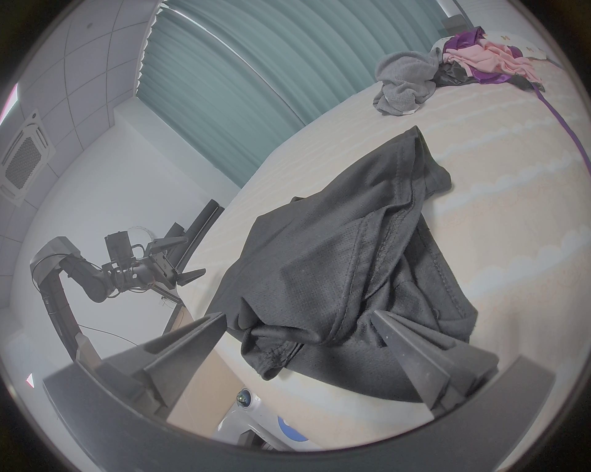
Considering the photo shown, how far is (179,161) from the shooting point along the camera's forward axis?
1949 millimetres

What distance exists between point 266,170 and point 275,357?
2.937 feet

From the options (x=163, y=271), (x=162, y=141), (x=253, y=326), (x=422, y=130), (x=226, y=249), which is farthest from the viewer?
(x=162, y=141)

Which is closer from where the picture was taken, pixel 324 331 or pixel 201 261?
pixel 324 331

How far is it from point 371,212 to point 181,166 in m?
2.764

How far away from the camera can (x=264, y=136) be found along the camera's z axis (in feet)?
5.641

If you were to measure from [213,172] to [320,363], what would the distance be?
2814 mm

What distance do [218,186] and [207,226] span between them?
2.240 feet

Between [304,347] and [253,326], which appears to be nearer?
[304,347]

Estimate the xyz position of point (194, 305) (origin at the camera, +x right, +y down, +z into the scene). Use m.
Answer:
(-0.274, 0.188, 0.368)

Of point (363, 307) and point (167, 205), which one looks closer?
point (363, 307)

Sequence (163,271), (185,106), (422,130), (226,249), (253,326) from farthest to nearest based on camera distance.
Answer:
(185,106) → (226,249) → (163,271) → (422,130) → (253,326)

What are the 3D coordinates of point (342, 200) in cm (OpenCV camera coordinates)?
(4.4, -3.4, 14.4)

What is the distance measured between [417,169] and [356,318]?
135 mm

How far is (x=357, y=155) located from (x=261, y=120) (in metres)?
1.793

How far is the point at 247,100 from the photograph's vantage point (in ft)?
4.463

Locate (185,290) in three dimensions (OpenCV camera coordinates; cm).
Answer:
(-42.9, 21.3, 53.3)

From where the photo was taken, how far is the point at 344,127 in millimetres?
418

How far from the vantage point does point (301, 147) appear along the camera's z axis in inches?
25.31

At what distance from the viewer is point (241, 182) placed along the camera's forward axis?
8.231 feet

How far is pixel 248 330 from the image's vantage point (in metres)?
0.142

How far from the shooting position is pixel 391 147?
0.389 feet

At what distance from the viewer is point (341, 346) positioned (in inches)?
3.66
